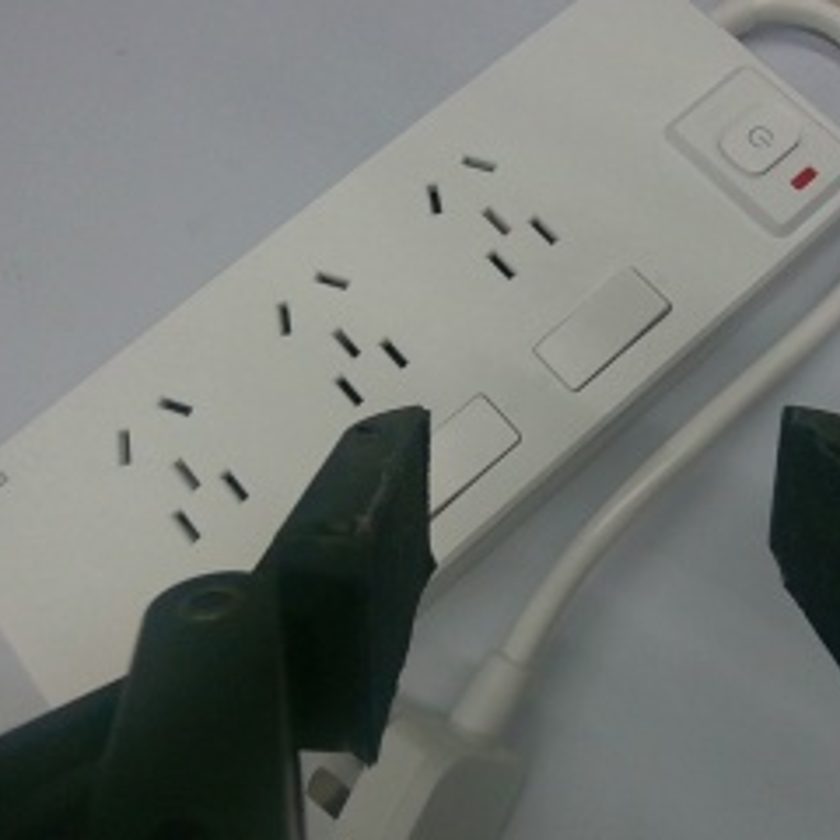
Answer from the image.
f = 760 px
**Question:** If the aim is to nudge the power button near x=761, y=138 so it ends up further from the power strip near x=495, y=285, should the gripper contact the power button near x=761, y=138 on its right or left side from the camera's perspective?
**Answer:** left

**Question:** If the image were flipped left-to-right, on which side of the power button near x=761, y=138 would the plug near x=439, y=789 be, right or left?
**Answer:** right

**Question:** In a NumPy image array indexed as img[row, col] with row 0 at the top, is the row index of the plug near x=439, y=789 larger than that of the power button near x=761, y=138?
**Answer:** yes

**Question:** Sweeping a ruler's edge top-to-bottom across the picture, which object does it meet first, the plug near x=439, y=789 or the power button near x=761, y=138?
**Answer:** the power button

